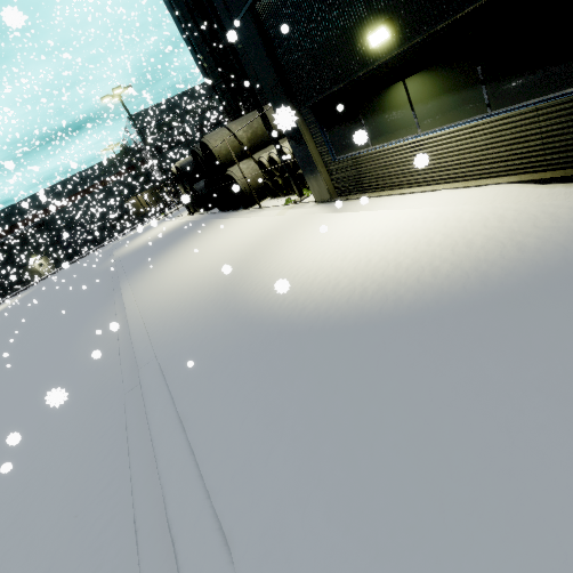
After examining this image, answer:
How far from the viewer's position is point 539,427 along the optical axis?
2.17 m

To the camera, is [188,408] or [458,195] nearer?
[188,408]

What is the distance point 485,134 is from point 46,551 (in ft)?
26.4

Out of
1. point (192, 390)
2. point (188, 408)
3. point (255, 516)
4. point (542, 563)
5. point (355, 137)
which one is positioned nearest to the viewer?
point (542, 563)

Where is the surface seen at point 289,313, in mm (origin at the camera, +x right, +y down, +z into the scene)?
(46, 389, 5210)

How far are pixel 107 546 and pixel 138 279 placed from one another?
11.6 meters

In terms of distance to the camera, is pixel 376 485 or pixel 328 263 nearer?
pixel 376 485

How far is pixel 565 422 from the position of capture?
6.98ft

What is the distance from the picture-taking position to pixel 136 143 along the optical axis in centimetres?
6885

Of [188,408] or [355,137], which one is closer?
[355,137]

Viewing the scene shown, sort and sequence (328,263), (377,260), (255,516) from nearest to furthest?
(255,516) → (377,260) → (328,263)

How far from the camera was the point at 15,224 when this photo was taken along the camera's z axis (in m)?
56.8

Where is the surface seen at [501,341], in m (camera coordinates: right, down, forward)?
(1.74, 0.45, 2.89)

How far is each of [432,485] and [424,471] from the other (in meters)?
0.11

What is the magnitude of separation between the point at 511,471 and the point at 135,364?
6.40 m

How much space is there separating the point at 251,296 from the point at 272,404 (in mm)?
3156

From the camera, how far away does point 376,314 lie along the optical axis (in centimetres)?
410

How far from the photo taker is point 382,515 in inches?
85.7

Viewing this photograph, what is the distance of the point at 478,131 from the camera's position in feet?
19.8

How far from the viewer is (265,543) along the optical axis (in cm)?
239

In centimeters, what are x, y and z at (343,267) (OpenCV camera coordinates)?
(89, -29, 572)

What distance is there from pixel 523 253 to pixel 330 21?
6.23 meters

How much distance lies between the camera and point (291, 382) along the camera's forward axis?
12.4ft
